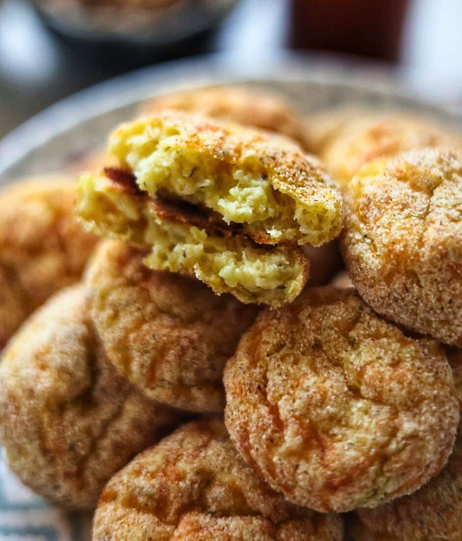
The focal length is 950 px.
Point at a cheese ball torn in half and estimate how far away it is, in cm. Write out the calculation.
Pixel: (214, 204)
Edge pixels: (84, 176), (332, 237)
Apparent size = sqrt((332 - 84)**2 + (237 - 176)**2) = 255 px
Actual size ~ 5.6 cm
Distance = focal length * actual size / apparent size = 950 * 5.6 / 255 = 20.9 cm
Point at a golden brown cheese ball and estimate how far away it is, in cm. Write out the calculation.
Pixel: (339, 403)
Edge pixels: (235, 354), (447, 455)
Apparent size = sqrt((447 - 235)**2 + (455 - 354)**2) = 235 px
Actual size ~ 4.8 cm
Distance = focal length * actual size / apparent size = 950 * 4.8 / 235 = 19.4 cm
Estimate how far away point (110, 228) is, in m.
0.221
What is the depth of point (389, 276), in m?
0.199
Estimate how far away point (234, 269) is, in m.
0.203
